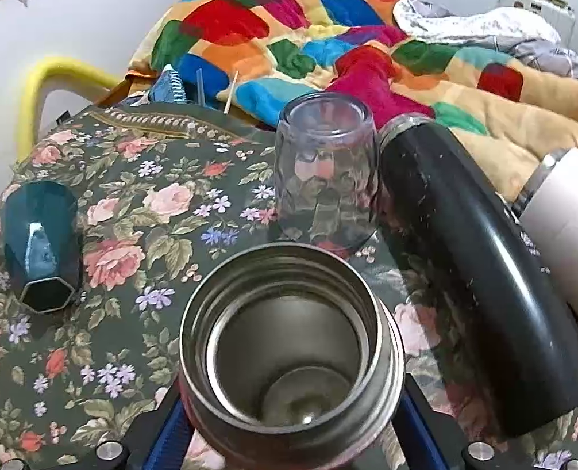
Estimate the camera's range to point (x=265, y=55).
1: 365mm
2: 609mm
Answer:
2
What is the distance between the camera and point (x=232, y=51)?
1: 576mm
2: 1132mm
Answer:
1
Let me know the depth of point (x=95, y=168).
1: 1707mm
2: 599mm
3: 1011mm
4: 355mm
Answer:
4
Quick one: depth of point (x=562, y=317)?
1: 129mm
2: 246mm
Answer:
1
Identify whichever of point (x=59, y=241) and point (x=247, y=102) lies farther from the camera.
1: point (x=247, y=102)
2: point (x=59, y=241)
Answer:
1
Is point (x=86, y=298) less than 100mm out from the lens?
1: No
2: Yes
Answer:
1
